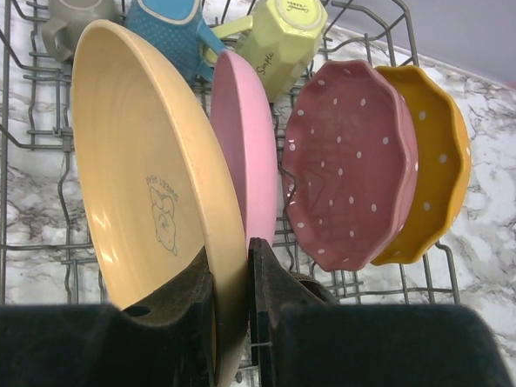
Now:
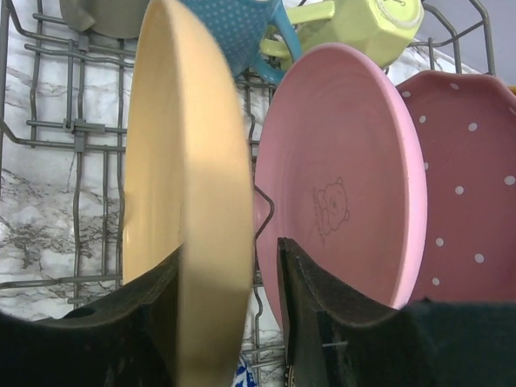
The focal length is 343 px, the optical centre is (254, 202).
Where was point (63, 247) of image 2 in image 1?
[59, 223]
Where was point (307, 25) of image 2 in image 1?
[242, 33]
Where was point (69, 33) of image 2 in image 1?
[56, 64]
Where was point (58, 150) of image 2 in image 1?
[52, 151]
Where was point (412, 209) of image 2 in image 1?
[248, 155]
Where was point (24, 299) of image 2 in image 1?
[31, 262]
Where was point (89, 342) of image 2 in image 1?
on the gripper
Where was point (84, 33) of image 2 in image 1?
[67, 62]
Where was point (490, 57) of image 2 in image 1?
[412, 42]
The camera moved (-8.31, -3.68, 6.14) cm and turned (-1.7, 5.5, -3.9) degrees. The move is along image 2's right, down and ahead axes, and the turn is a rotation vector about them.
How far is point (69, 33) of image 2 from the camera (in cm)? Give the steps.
In image 1: (56, 64)
Lens distortion: small
With the camera's turn undone = (56, 64) rotated by (1.7, -5.5, 3.9) degrees = (18, 27)
Disparity in x = 18 - 69 = -51 px
Pixels from centre = 18 - 254 = -236 px
Depth = (focal length * move right - pixels from centre * move ahead) / disparity = (343 * (-8.31) - (-236) * 6.14) / (-51) = (-2850.33 - (-1449.04)) / (-51) = -1401.29 / (-51) = 27.5 cm
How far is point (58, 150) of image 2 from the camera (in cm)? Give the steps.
In image 1: (52, 151)
Lens distortion: small
With the camera's turn undone = (52, 151) rotated by (1.7, -5.5, 3.9) degrees = (8, 121)
Disparity in x = 8 - 58 = -50 px
Pixels from centre = 8 - 254 = -246 px
Depth = (focal length * move right - pixels from centre * move ahead) / disparity = (343 * (-8.31) - (-246) * 6.14) / (-50) = (-2850.33 - (-1510.44)) / (-50) = -1339.89 / (-50) = 26.8 cm
